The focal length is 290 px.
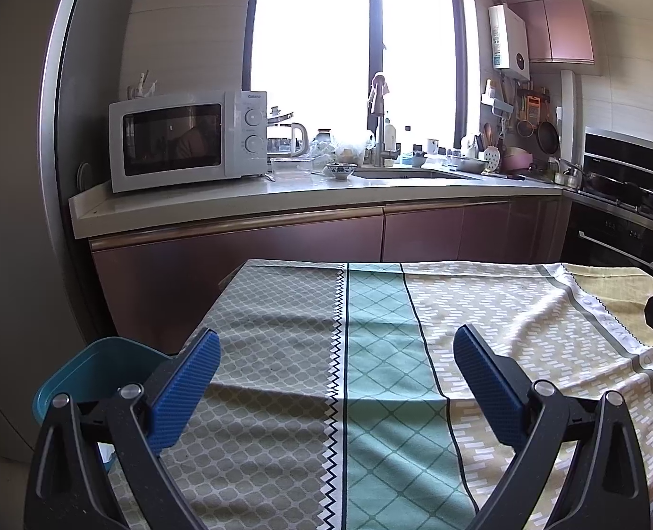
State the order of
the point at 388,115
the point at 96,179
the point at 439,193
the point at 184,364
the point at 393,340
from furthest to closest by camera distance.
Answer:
the point at 388,115 > the point at 439,193 > the point at 96,179 > the point at 393,340 > the point at 184,364

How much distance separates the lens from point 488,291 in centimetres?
38.6

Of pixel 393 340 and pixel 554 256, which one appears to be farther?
pixel 554 256

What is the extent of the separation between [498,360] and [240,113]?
0.771 metres

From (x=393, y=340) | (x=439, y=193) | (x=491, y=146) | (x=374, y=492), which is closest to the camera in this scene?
(x=374, y=492)

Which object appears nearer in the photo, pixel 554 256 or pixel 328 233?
pixel 328 233

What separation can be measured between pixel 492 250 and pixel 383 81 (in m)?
0.815

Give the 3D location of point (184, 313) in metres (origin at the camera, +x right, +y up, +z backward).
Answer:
(-0.327, -0.115, -0.610)

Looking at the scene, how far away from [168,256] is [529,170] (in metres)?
2.092

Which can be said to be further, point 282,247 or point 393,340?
point 282,247

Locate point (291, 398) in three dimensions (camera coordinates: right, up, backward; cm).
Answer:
(-2.9, -10.8, -21.8)

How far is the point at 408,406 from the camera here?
8.24 inches

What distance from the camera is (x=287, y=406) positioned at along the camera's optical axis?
0.212 meters

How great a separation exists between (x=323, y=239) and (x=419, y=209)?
1.011 feet

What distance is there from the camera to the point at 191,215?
1.765 feet

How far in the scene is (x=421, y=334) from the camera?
307mm

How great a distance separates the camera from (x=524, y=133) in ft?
5.369

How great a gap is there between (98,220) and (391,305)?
564mm

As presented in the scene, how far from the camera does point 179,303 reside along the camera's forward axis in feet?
1.954

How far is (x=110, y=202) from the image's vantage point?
55.0 centimetres

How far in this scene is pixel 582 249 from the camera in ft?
3.976

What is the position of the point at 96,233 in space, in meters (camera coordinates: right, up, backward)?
(-0.470, 0.055, -0.453)

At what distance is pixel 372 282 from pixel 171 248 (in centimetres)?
41.0
